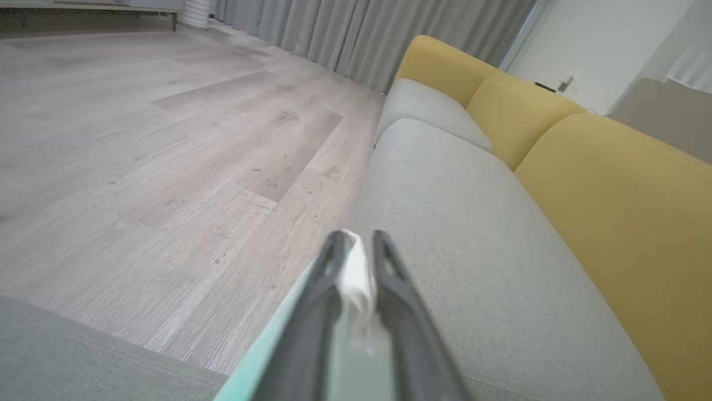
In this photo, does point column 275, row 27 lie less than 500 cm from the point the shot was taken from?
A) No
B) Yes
B
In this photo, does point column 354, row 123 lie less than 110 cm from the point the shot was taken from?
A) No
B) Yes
A
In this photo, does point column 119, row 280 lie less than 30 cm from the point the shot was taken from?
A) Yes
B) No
B
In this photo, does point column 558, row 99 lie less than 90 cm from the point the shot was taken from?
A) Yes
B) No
B
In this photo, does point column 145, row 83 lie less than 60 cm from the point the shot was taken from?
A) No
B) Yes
A
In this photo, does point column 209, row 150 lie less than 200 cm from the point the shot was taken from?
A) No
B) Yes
B
